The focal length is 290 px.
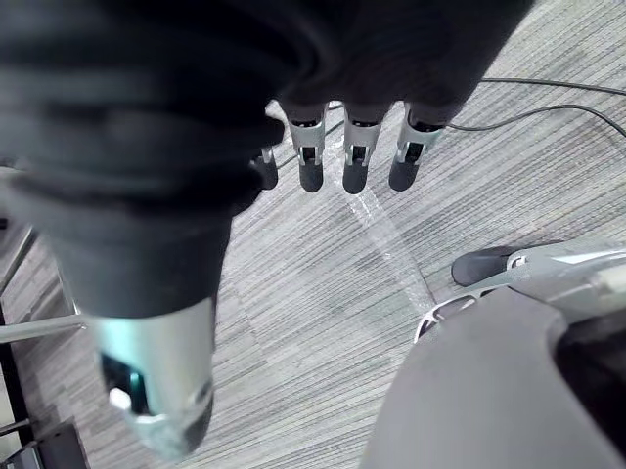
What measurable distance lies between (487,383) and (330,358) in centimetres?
55.3

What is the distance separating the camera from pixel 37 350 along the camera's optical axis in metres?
1.196

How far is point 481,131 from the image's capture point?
1.714 ft

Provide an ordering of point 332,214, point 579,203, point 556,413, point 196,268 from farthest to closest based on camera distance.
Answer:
point 332,214 → point 579,203 → point 556,413 → point 196,268

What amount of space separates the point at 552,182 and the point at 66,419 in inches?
63.66

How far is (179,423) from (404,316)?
54.8 centimetres

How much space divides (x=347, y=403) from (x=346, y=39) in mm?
672

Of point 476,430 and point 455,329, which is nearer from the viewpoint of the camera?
point 476,430

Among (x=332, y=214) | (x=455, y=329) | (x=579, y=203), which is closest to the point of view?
(x=455, y=329)

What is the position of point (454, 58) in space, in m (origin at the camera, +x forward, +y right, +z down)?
(0.070, 0.035, -0.045)

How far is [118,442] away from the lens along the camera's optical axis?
940 millimetres

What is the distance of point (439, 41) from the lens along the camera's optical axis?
0.065 metres

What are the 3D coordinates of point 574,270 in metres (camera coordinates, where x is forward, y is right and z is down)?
(0.167, 0.153, 0.014)

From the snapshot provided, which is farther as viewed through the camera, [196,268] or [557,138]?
[557,138]

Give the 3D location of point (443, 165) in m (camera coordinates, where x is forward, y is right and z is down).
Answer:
(0.545, 0.255, -0.149)

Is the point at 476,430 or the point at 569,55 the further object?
the point at 569,55

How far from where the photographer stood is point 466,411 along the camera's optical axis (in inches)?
4.38

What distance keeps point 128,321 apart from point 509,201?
589 mm

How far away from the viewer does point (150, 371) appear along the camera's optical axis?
0.066 metres

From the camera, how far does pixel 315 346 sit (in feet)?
2.138

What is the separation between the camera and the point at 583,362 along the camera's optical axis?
109 millimetres

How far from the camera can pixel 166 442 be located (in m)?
0.076

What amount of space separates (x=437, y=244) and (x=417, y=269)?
5.8 centimetres
